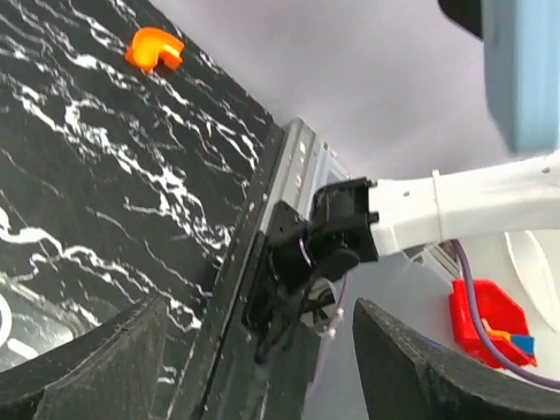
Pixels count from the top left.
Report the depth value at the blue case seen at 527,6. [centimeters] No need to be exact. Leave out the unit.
13
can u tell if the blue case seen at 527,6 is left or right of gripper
right
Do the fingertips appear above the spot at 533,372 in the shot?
yes
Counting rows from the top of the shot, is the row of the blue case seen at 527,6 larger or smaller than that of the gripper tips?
smaller
